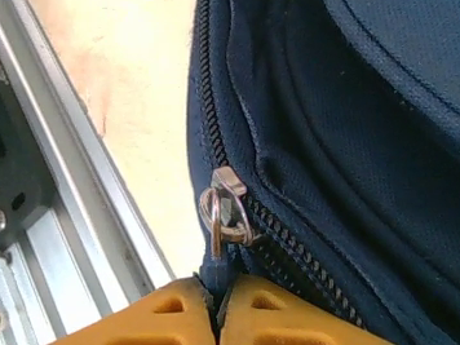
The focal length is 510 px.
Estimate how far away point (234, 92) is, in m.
0.11
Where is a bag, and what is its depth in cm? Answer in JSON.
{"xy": [411, 74], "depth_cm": 11.5}
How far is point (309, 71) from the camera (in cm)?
14.1
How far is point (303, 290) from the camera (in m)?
0.09
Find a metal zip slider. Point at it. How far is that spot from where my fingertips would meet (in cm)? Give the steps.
Where the fingertips would meet: pixel (221, 305), depth: about 9.4 cm
Metal zip slider: pixel (219, 203), depth: about 9.1 cm
Ahead = object depth - fingertip depth = 9.1 - 9.4 = -0.3 cm
Right of the fingertips: about 0.0 cm
Down from the fingertips: about -1.9 cm
Total distance = sqrt(ahead^2 + right^2 + down^2) = sqrt((-0.3)^2 + 0.0^2 + (-1.9)^2) = 1.9 cm
